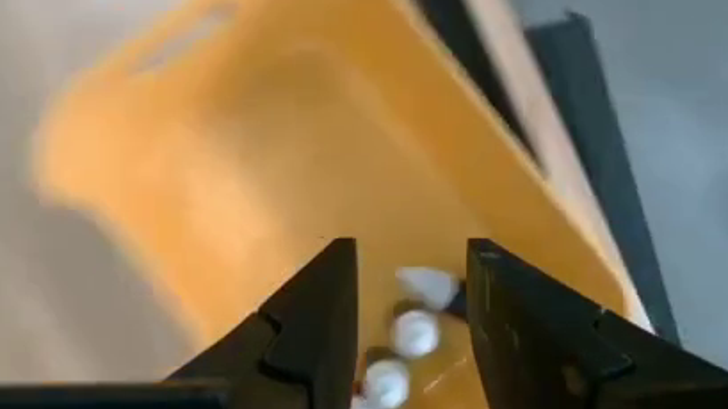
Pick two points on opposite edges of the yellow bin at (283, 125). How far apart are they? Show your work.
Real size: about 14.3 cm
Edges: (184, 322), (479, 96)
Size in pixels = sqrt((479 - 184)^2 + (322 - 96)^2) = 372 px
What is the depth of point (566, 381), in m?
0.064
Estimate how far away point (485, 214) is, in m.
0.277
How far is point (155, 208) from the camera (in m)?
0.270
